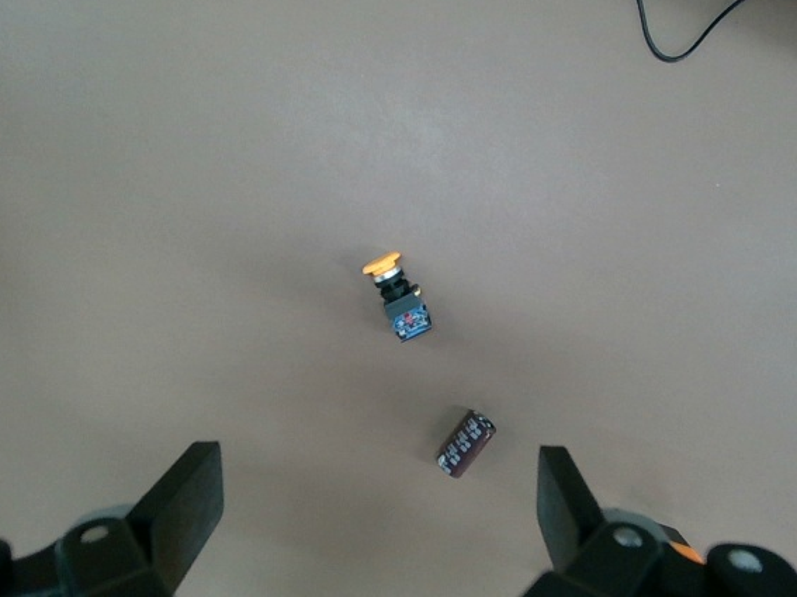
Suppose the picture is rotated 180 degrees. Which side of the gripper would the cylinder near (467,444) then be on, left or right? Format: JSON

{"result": "left"}

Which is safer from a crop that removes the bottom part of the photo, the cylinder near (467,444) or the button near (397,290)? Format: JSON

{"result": "the button"}

